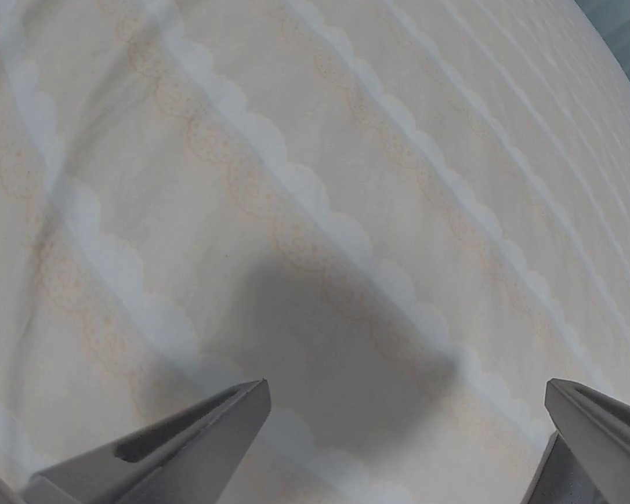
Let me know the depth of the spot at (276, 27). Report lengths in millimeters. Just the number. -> 147
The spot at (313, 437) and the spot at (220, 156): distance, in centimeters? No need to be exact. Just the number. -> 12
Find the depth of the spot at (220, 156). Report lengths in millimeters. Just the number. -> 125
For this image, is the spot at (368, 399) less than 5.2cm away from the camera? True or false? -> false
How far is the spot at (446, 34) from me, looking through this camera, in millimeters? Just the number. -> 193
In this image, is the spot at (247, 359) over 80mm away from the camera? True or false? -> true
